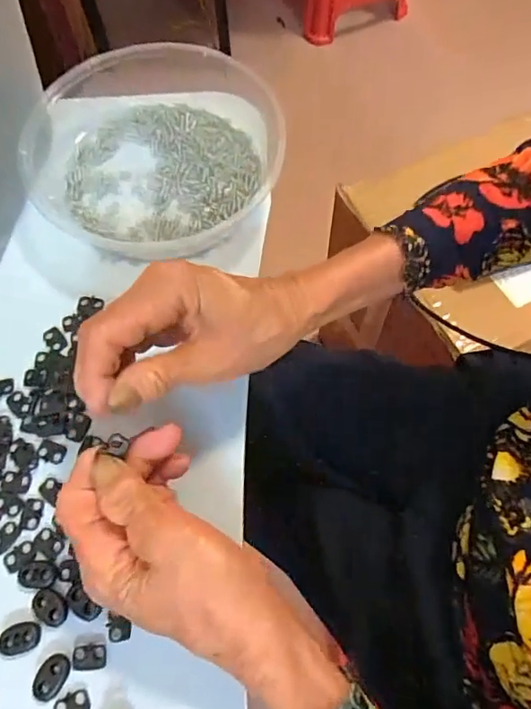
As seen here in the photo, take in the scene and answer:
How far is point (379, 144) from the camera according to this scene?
2.129 meters

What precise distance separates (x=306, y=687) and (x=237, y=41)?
5.511 ft

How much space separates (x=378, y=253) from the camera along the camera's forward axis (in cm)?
29.6

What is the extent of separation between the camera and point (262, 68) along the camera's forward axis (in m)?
1.604

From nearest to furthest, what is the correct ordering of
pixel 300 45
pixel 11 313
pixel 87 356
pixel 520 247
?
pixel 87 356 → pixel 520 247 → pixel 11 313 → pixel 300 45

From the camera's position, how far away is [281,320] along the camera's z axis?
0.270m

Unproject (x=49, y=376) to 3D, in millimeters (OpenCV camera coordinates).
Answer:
(-144, 15, 339)

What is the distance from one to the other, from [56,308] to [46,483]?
0.123 m

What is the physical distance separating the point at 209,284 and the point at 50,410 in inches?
5.89

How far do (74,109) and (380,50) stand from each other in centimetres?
168.2

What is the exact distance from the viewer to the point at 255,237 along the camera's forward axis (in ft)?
1.262

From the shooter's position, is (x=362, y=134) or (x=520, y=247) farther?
(x=362, y=134)

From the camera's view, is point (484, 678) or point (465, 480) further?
point (465, 480)

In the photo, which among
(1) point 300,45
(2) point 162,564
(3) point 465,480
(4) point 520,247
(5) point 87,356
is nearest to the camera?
(2) point 162,564

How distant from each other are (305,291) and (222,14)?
1596mm

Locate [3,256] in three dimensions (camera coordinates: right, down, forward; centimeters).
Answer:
(-19.9, -7.4, 38.5)

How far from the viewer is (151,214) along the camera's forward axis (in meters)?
0.387

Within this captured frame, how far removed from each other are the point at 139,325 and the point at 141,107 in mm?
263

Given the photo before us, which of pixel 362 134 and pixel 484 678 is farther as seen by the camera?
pixel 362 134

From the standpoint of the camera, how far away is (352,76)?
1774mm

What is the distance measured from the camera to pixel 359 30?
5.280 ft

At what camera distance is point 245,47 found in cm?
151.5

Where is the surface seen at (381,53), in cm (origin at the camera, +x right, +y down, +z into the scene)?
(41.0, -106.1, 179.3)
